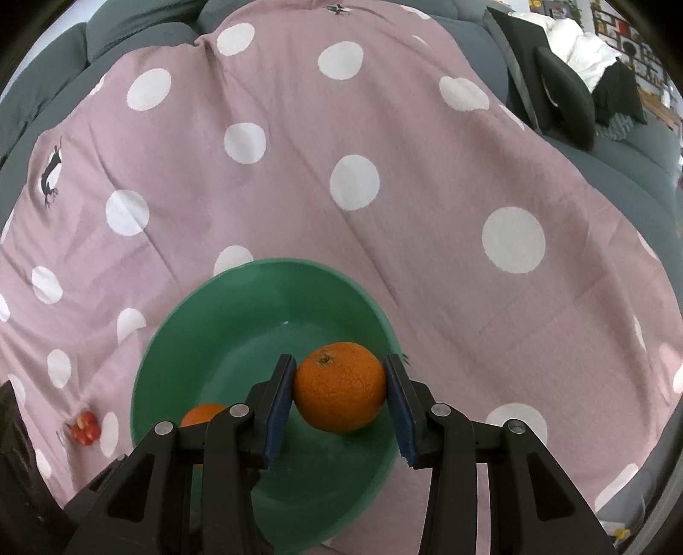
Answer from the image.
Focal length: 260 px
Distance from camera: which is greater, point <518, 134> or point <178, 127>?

Point <178, 127>.

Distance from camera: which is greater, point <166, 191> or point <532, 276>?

Point <166, 191>.

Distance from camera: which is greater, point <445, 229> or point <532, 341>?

Point <445, 229>.

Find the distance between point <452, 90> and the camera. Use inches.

9.0 inches.

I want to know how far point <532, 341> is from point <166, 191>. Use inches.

18.1 inches.

